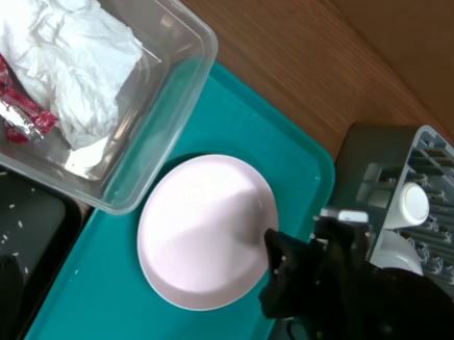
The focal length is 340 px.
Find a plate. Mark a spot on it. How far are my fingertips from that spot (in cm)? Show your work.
Where the fingertips would meet: pixel (181, 273), depth ≈ 9.5 cm
Plate: pixel (209, 213), depth ≈ 42.7 cm
Forward = object depth − fingertip depth = 42.7 − 9.5 = 33.2 cm
Right of the fingertips ≈ 3.3 cm
Down from the fingertips ≈ 4.2 cm
Straight-line distance = √(forward² + right² + down²) = √(33.2² + 3.3² + 4.2²) = 33.6 cm
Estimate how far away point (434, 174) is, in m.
0.551
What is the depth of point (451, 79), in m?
0.528
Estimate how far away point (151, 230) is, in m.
0.393
